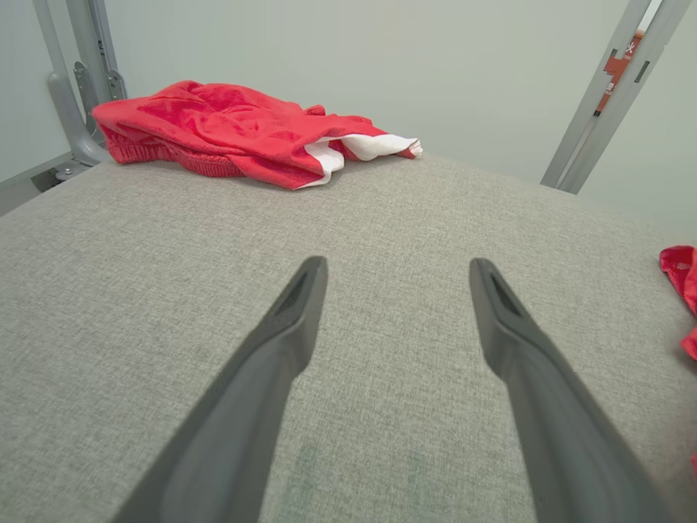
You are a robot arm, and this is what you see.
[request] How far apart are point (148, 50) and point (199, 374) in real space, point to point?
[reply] roughly 0.872 meters
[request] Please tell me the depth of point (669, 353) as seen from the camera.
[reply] roughly 0.207 meters
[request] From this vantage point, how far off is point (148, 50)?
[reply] roughly 0.784 meters
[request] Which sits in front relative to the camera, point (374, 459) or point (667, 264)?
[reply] point (374, 459)
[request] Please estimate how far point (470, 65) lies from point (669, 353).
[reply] roughly 0.567 meters
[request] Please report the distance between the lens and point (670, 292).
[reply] roughly 0.253 meters
